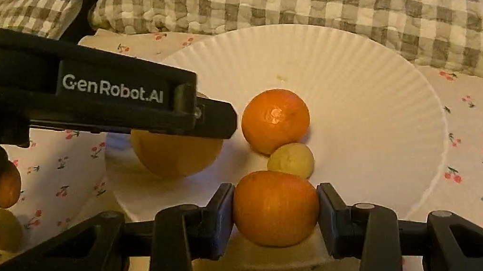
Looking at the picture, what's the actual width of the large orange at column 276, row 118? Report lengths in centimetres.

My estimate is 4.3 cm.

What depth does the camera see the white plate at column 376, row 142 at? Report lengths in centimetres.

21.5 cm.

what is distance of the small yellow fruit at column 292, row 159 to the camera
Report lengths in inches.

I'd say 7.9 in.

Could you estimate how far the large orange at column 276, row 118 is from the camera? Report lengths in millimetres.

Its depth is about 212 mm.

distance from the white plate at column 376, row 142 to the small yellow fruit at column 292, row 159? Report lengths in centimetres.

Roughly 5.6 cm.

